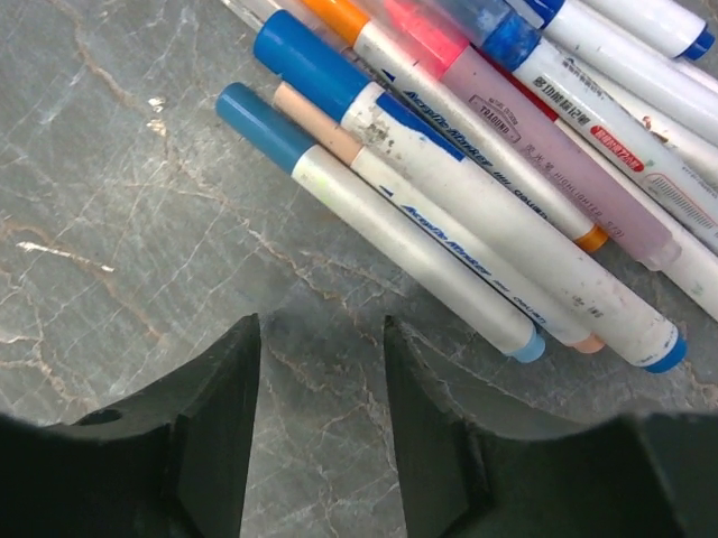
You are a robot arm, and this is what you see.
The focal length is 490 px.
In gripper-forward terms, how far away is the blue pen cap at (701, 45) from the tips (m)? 0.042 metres more.
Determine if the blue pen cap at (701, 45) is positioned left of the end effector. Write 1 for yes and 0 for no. 0
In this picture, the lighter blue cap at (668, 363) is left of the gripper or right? Right, no doubt.
